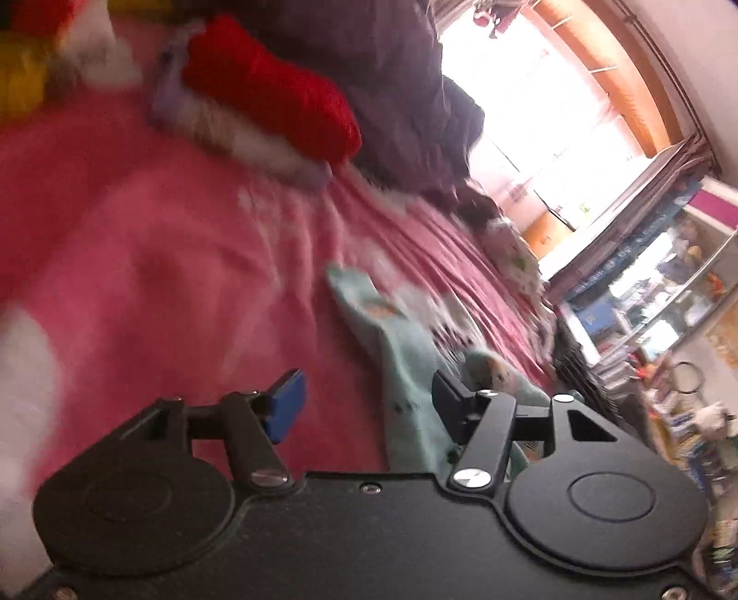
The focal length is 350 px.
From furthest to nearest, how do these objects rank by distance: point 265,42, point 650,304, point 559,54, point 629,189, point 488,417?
point 559,54 → point 629,189 → point 650,304 → point 265,42 → point 488,417

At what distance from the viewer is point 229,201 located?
0.240m

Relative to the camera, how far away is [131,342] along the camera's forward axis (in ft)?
0.411

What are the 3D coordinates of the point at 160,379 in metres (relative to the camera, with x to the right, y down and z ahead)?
(-0.093, 0.036, 0.128)

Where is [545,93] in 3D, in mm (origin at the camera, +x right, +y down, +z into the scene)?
(1737, -2023, 2654)

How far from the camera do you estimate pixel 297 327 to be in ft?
0.696

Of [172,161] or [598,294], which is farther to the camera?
[598,294]

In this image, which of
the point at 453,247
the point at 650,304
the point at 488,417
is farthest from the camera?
the point at 650,304

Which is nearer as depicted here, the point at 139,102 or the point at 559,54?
the point at 139,102

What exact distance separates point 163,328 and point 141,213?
0.071m

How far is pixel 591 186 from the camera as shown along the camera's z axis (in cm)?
293.0

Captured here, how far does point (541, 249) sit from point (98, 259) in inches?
131.93

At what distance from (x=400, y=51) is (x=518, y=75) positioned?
308.8 centimetres

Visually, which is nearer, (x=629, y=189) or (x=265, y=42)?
(x=265, y=42)

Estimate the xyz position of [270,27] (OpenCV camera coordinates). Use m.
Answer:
(-0.164, -0.437, 0.410)

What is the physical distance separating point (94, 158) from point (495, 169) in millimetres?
3585

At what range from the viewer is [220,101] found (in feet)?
0.763

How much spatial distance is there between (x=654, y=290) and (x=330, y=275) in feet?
7.374

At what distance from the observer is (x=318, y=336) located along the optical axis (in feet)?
0.723

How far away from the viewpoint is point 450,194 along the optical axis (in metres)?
0.824

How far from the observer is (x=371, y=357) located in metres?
0.236

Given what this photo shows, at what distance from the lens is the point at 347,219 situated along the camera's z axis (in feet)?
1.216

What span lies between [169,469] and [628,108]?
3970mm
